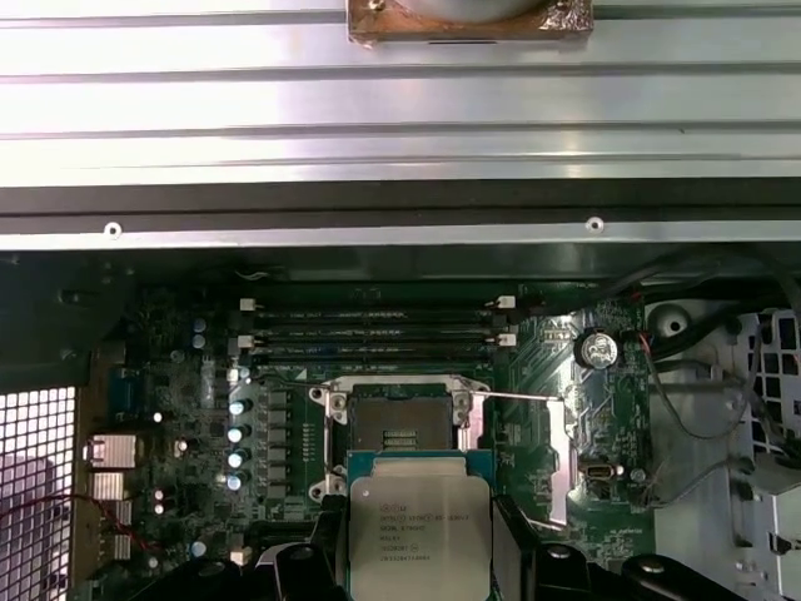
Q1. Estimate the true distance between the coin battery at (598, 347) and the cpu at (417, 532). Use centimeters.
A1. It's about 17.8 cm.

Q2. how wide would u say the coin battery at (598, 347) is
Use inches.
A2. roughly 0.9 in

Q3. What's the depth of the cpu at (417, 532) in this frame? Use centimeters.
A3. It's roughly 14.4 cm from the lens.

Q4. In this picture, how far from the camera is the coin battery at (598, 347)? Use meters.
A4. Depth: 0.280 m.

